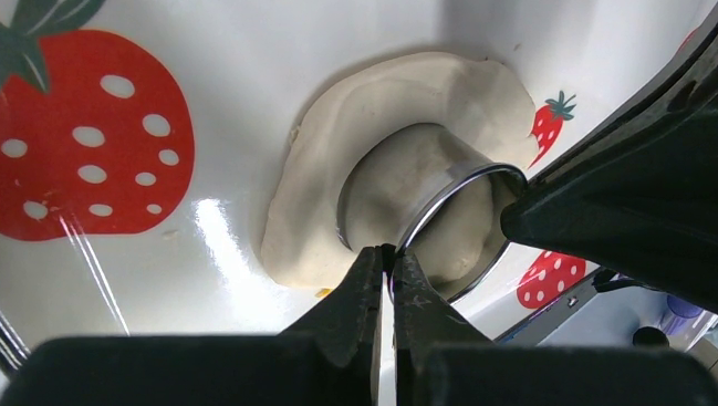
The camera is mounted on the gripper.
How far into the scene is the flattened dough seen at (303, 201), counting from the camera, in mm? Roughly 143 mm from the viewpoint.
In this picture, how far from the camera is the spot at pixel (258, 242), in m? Roughly 0.149 m.
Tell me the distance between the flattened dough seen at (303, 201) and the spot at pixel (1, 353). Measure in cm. Around 8.4 cm, point to point.
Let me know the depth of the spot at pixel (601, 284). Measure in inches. Close to 16.1 in.
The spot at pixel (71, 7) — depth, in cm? Its depth is about 8.9 cm.
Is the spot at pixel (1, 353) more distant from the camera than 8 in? No.
